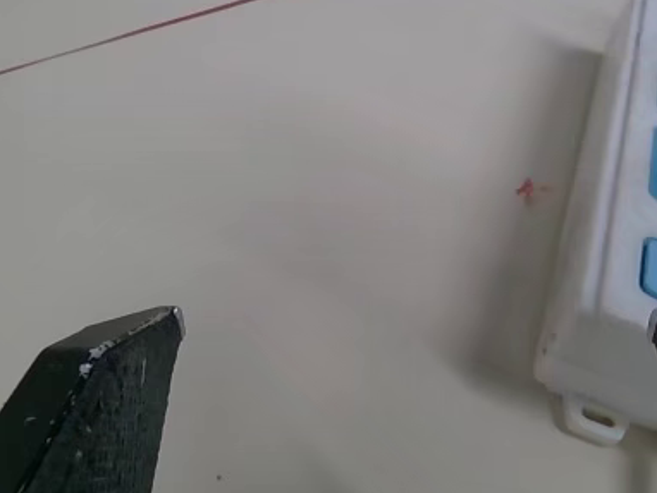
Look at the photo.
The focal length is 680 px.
Q: What's the range from the camera to point (532, 330)? Tell me briefly.
A: The estimated depth of point (532, 330) from the camera is 171mm.
Q: Of point (24, 456) and point (415, 378), which is a longer way from the camera? Tell me briefly.
A: Between point (24, 456) and point (415, 378), the more distant from the lens is point (415, 378).
Q: So how far away from us is point (346, 471) in this picture? Tell me briefly.
A: Relative to the camera, point (346, 471) sits at a depth of 136mm.
